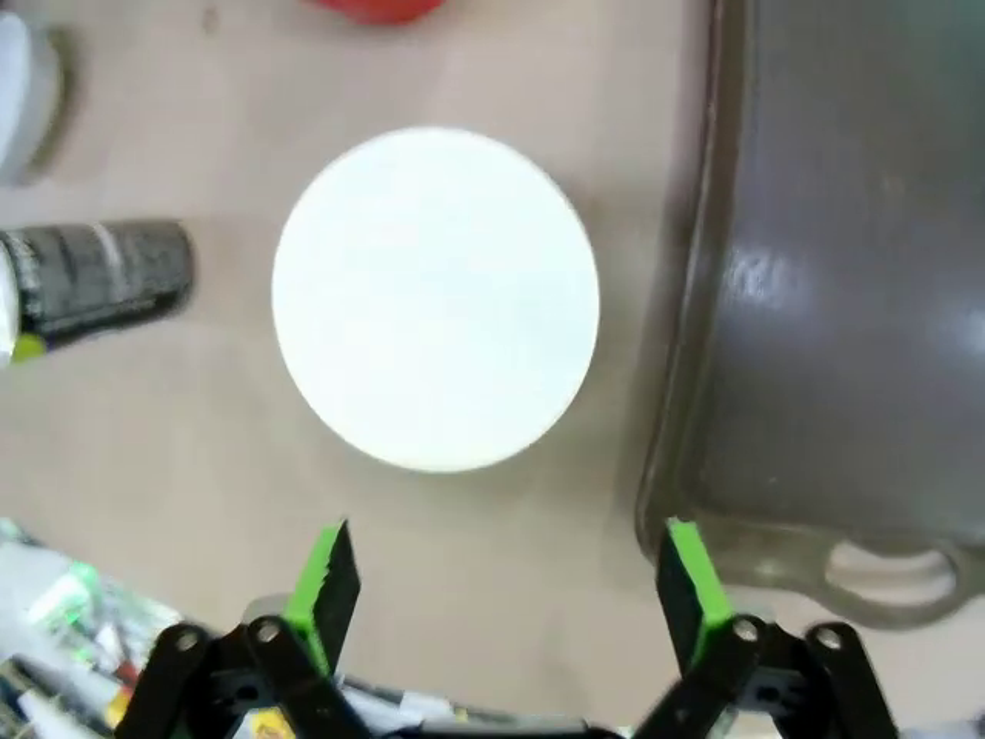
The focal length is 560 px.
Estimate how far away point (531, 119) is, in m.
0.203
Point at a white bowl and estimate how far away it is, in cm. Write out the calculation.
Pixel: (436, 299)
Endpoints: (435, 128), (435, 471)
Span in pixels = 471 − 128 = 343 px
True span ≈ 11.4 cm
Distance from the camera = focal length × true span ÷ span in pixels = 560 × 11.4 ÷ 343 = 18.6 cm
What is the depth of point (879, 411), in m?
0.204
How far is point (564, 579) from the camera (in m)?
0.251
